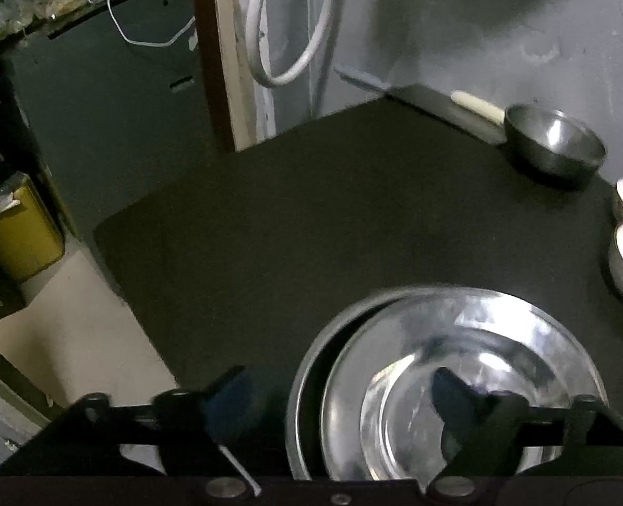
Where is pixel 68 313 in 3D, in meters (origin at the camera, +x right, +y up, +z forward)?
(-0.867, -0.195, 1.189)

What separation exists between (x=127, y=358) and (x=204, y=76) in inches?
32.41

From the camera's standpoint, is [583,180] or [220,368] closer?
[220,368]

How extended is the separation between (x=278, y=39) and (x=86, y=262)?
1173 millimetres

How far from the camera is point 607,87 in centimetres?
32.2

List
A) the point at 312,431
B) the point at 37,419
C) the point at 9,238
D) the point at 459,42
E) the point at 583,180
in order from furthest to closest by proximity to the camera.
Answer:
1. the point at 9,238
2. the point at 37,419
3. the point at 459,42
4. the point at 583,180
5. the point at 312,431

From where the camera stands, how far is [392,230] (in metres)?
0.31

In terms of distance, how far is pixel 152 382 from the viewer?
3.300ft

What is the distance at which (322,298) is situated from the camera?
26.6cm

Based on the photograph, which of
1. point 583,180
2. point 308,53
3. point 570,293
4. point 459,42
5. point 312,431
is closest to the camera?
point 312,431

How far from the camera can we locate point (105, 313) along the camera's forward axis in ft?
3.88

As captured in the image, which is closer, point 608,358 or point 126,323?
point 608,358

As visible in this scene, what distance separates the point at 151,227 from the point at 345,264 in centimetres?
17.5

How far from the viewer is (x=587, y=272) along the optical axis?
0.27 m

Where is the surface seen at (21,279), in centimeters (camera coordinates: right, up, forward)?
(-119.8, -8.3, 128.7)

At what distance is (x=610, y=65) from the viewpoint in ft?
1.00

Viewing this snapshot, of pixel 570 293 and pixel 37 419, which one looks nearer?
pixel 570 293

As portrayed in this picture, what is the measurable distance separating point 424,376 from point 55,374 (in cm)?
124.9

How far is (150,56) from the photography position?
2.693 ft

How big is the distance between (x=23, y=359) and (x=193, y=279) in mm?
1243

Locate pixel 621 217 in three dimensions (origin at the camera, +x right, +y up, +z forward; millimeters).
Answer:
(300, 41, 294)

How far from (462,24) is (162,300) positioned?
0.48m

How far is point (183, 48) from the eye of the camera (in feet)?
2.85
